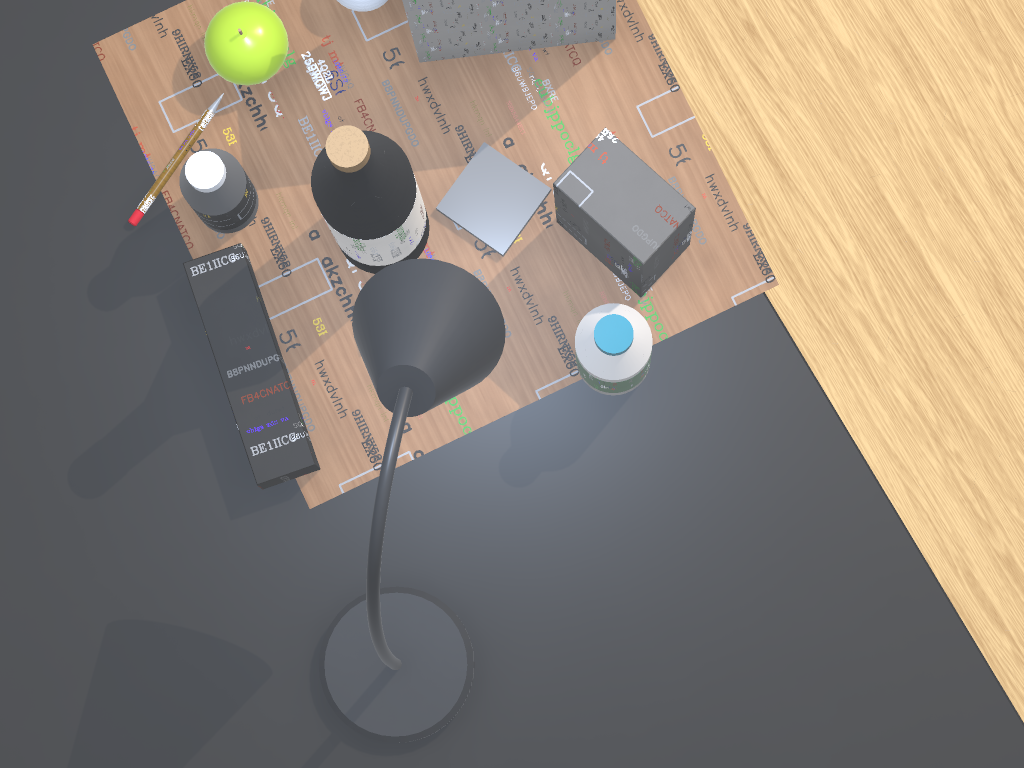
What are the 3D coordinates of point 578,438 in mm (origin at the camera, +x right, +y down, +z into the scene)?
(53, 44, 2137)

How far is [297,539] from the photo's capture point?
2135 millimetres

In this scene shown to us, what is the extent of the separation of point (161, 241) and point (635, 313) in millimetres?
402

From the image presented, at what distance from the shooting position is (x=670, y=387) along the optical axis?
7.022 feet

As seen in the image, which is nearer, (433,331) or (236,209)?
(433,331)

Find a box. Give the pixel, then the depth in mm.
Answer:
(623, 212), 2005 mm

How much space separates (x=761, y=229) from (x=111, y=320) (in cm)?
97.7

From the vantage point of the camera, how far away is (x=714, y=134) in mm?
2943

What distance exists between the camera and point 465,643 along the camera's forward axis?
2102 mm

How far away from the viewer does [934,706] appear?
82.66 inches

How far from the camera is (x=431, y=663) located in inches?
82.67

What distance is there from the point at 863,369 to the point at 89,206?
1035mm

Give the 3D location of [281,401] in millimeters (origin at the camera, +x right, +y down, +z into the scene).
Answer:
(-182, 14, 2112)

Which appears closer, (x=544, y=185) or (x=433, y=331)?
(x=433, y=331)

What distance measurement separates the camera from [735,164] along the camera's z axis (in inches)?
115.65

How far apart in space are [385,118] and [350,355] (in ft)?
0.645

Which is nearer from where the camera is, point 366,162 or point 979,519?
point 366,162

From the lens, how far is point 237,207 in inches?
82.72
